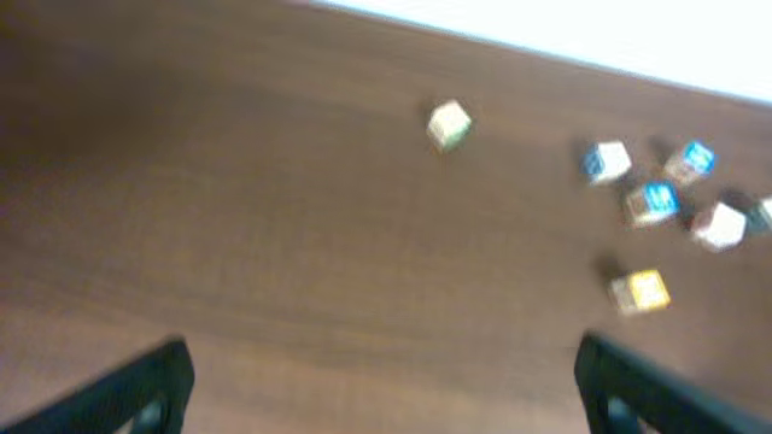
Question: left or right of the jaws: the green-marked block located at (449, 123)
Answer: right

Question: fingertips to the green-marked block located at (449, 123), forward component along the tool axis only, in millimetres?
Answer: 345

